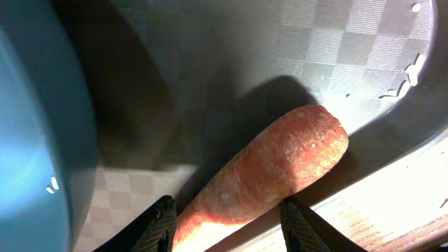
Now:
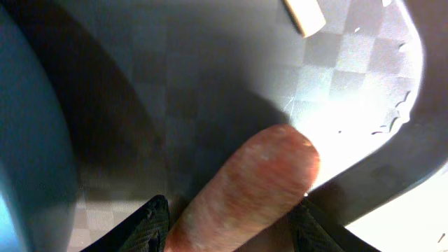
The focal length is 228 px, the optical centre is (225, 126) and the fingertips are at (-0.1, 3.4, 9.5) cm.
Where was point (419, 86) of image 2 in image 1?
[429, 48]
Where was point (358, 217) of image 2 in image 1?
[357, 180]
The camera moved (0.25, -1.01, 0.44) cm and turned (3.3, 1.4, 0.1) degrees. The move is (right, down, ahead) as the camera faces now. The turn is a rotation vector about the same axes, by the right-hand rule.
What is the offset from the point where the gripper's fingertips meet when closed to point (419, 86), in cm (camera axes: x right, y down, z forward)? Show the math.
In image 1: (429, 48)
Lens distortion: small
With the camera's turn undone = (429, 48) rotated by (-3.3, -1.4, -0.1) degrees = (416, 64)
Shift in y = 64 - 86 = -22 px
Pixels from centre = 64 - 126 = -62 px
Depth = (focal length * move down - pixels from centre * move ahead) / shift = (228 * (-1.01) - (-62) * 0.44) / (-22) = (-230.28 - (-27.28)) / (-22) = -203 / (-22) = 9.2 cm
Right of the camera = (x - centre x) * depth / focal length = (419 - 225) * 9.2 / 228 = 7.8 cm
Down from the camera = (y - centre y) * depth / focal length = (86 - 126) * 9.2 / 228 = -1.6 cm
Offset = (right, down, depth) - fingertips = (7.8, -1.6, 9.2) - (-0.1, 3.4, 9.5) = (7.9, -5.0, -0.3) cm
Between the fingers? no
